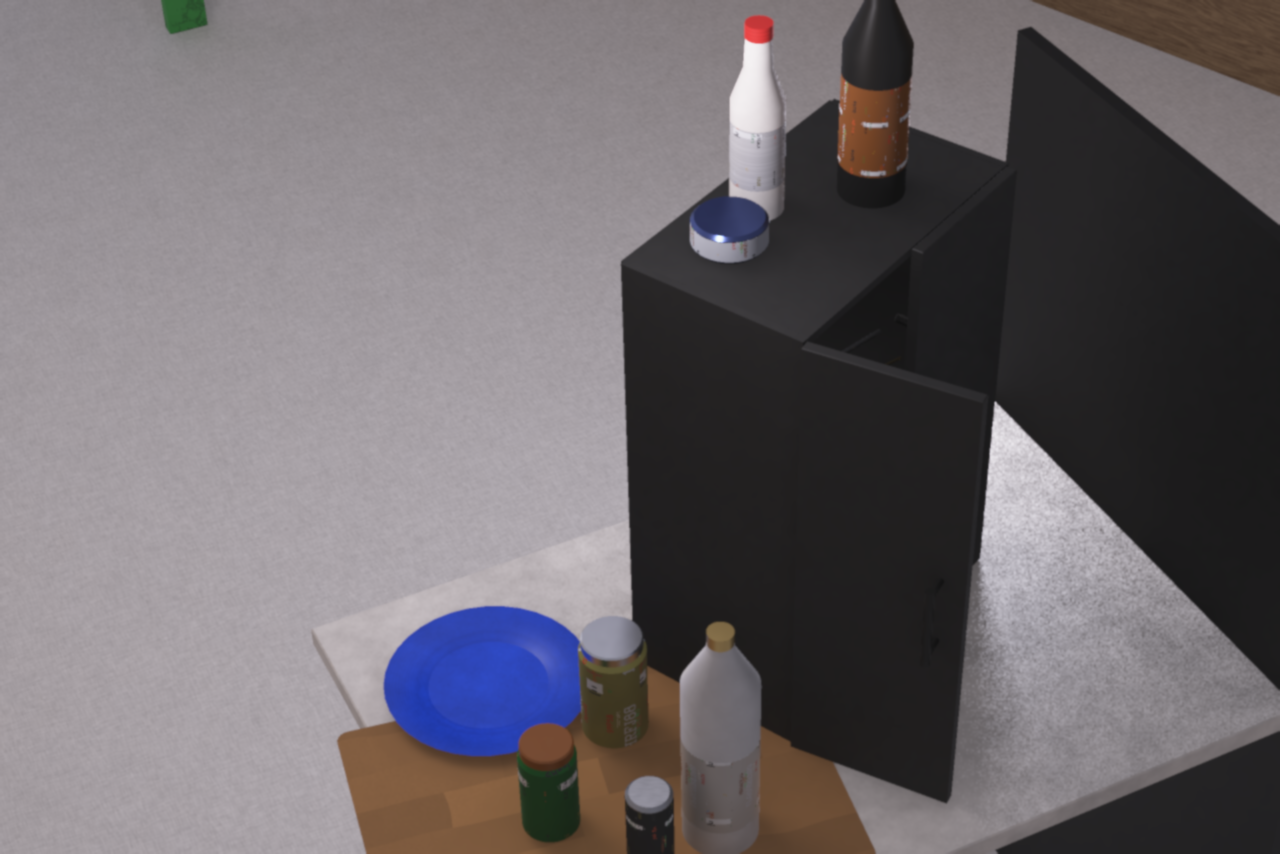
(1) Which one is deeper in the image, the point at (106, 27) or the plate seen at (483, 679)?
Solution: The point at (106, 27).
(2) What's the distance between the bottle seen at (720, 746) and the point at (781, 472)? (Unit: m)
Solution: 0.30 metres.
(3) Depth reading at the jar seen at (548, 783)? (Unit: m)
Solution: 2.62 metres.
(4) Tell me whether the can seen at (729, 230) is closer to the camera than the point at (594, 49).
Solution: Yes.
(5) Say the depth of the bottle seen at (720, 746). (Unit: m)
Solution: 2.55 metres.
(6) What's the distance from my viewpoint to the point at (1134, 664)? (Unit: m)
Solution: 2.89 metres.
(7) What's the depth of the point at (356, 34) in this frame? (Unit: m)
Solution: 5.73 metres.
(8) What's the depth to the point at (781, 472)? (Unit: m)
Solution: 2.55 metres.
